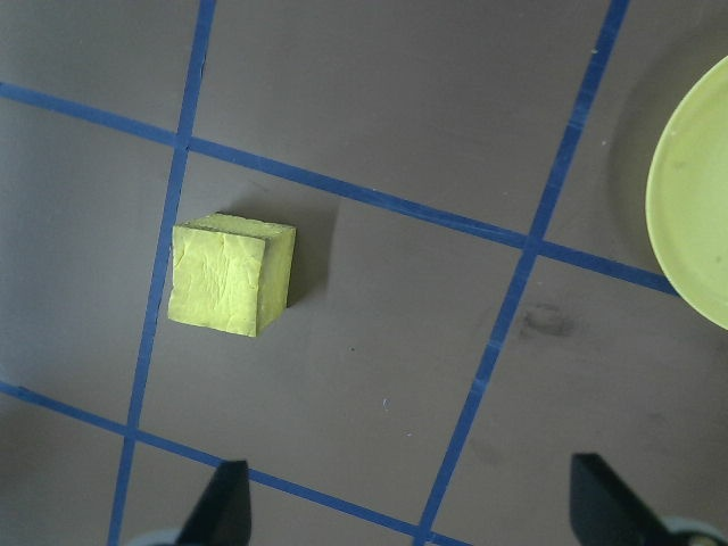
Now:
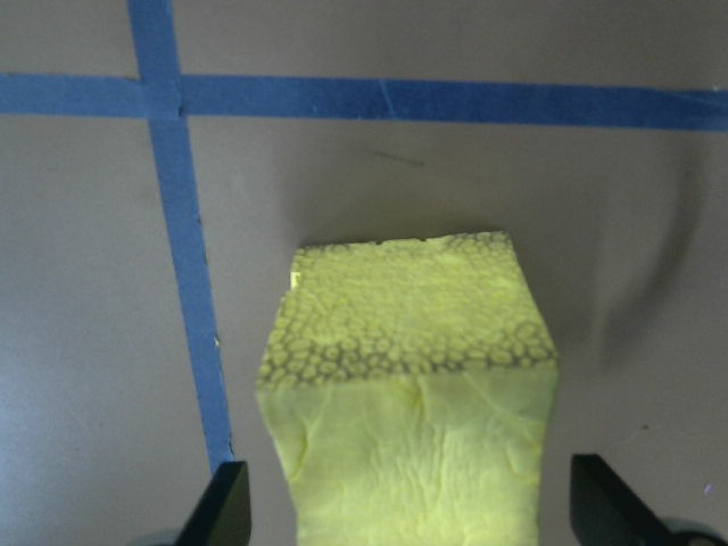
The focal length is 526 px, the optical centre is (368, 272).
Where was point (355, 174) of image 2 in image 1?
[243, 188]
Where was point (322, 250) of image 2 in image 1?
[223, 214]
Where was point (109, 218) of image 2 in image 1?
[146, 181]
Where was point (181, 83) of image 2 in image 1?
[190, 138]
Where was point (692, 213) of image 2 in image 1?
[368, 238]
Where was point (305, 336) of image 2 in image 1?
[197, 223]
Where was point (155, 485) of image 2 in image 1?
[114, 324]
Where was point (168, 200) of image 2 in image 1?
[171, 180]
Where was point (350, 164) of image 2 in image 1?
[242, 183]
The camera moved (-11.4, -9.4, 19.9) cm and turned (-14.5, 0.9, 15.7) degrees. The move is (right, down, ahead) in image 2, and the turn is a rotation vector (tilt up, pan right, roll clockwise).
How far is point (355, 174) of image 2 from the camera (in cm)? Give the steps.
In image 1: (243, 188)
Lens distortion: small
Corrected for the turn = (243, 188) rotated by (14.5, -0.9, -15.7) degrees = (187, 86)
Parallax in x = 187 - 355 = -168 px
Pixels from centre = 187 - 368 = -181 px
Depth = (focal length * move right - pixels from centre * move ahead) / parallax = (526 * (-11.4) - (-181) * 19.9) / (-168) = (-5996.4 - (-3601.9)) / (-168) = -2394.5 / (-168) = 14.3 cm
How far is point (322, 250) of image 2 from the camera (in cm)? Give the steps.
In image 1: (223, 214)
Lens distortion: small
Corrected for the turn = (223, 214) rotated by (14.5, -0.9, -15.7) degrees = (177, 120)
Parallax in x = 177 - 322 = -145 px
Pixels from centre = 177 - 368 = -191 px
Depth = (focal length * move right - pixels from centre * move ahead) / parallax = (526 * (-11.4) - (-191) * 19.9) / (-145) = (-5996.4 - (-3800.9)) / (-145) = -2195.5 / (-145) = 15.1 cm
